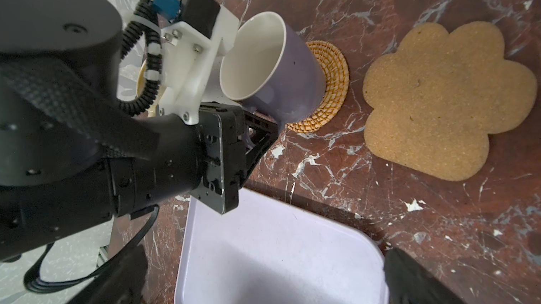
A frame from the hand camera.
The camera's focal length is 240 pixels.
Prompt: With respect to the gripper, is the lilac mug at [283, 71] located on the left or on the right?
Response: With respect to the fingers, the lilac mug at [283, 71] is located on the right.

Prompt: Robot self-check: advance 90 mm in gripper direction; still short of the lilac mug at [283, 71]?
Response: Yep

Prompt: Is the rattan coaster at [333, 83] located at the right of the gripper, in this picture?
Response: Yep

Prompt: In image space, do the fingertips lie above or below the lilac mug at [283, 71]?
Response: The fingertips appear below the lilac mug at [283, 71] in the photo.

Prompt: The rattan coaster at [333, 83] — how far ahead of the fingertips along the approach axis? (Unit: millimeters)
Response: To be level with the rattan coaster at [333, 83], the gripper must still advance 197 mm.

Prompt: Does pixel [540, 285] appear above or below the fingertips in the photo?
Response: In the photo, pixel [540, 285] is below the fingertips.

